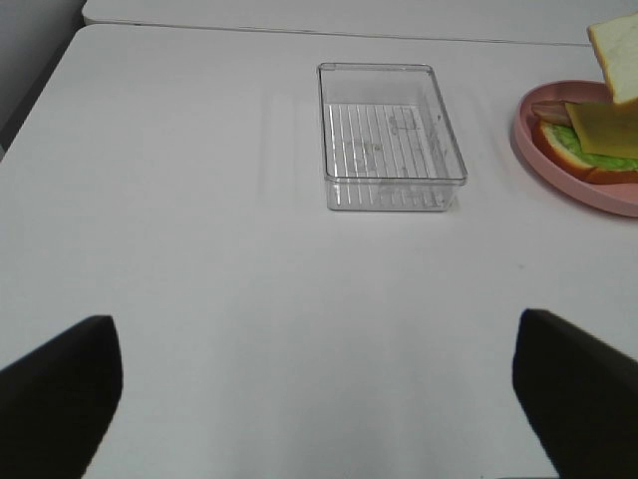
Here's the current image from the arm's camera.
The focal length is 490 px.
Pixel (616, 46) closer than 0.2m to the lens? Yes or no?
No.
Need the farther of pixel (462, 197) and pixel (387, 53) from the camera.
Pixel (387, 53).
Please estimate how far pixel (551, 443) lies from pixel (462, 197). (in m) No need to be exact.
0.41m.
